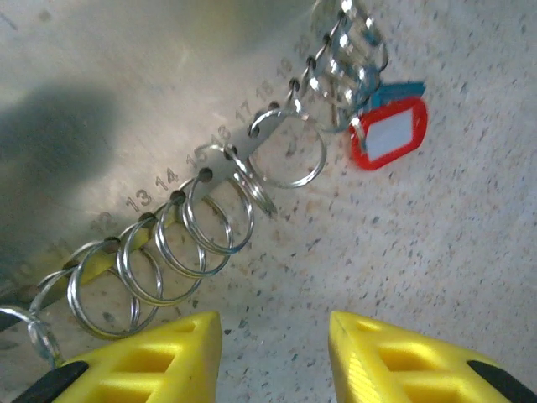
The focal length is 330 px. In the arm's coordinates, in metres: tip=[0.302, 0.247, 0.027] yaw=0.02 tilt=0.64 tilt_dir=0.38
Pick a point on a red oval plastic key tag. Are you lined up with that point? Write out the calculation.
Red oval plastic key tag: at (394, 129)
Going straight down, the gripper lands at: (244, 300)
Offset right in the image ≈ 0.068 m
Offset up in the image ≈ 0.053 m
Image right, in the arm's axes = (cos(yaw), sin(yaw)) = (cos(0.02), sin(0.02)) = (1.000, 0.020)
Image up, in the arm's axes = (-sin(yaw), cos(yaw)) = (-0.020, 1.000)
Move = offset right · image right + offset up · image up = 0.068 · (1.000, 0.020) + 0.053 · (-0.020, 1.000) = (0.067, 0.054) m
Target = tip + move = (0.302, 0.247) + (0.067, 0.054) = (0.369, 0.301) m
Length of the move = √(0.067² + 0.054²) = 0.086 m
Lined up (within 0.02 m)? 0.086 ≥ 0.02, so no
